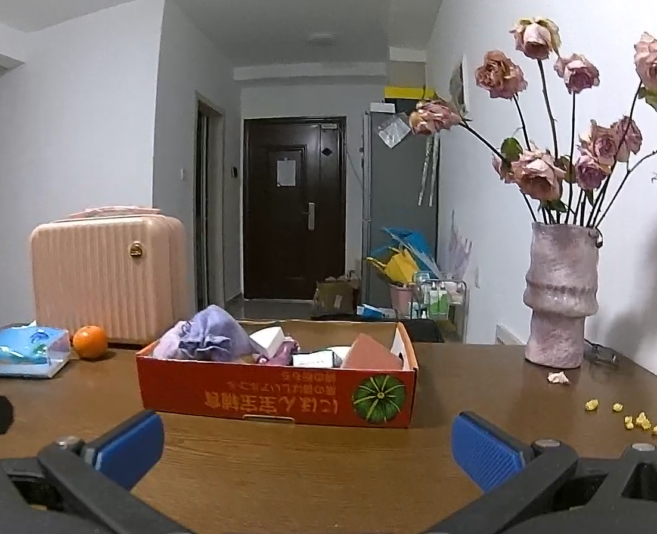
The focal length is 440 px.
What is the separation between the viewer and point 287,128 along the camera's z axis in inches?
196.87

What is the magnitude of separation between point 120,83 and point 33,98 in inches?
34.20

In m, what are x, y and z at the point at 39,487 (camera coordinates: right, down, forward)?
(-0.059, 0.044, 0.068)

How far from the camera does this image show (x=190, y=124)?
3.542m

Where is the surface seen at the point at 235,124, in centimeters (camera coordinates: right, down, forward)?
(-102.1, -160.9, 474.9)

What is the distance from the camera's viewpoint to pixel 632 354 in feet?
2.337

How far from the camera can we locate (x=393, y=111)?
3.194m

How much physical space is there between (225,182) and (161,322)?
3.957 metres

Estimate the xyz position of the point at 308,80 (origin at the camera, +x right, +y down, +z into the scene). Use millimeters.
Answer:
(-212, -2156, 4819)

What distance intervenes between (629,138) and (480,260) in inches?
59.40

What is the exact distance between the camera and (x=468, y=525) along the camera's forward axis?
0.192ft

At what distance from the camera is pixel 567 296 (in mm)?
645

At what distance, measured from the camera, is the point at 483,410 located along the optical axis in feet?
1.700

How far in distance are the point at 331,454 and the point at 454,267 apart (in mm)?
2312

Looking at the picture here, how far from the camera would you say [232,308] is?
15.168 feet

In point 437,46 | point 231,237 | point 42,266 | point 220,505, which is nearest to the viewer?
point 220,505

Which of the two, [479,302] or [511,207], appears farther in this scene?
[479,302]

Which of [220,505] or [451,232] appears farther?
[451,232]

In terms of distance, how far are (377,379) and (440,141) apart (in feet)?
9.493

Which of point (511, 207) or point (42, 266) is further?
point (511, 207)

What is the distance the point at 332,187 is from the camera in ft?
16.530

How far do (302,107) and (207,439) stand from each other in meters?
4.929

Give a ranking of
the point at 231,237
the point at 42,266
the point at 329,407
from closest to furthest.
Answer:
1. the point at 329,407
2. the point at 42,266
3. the point at 231,237
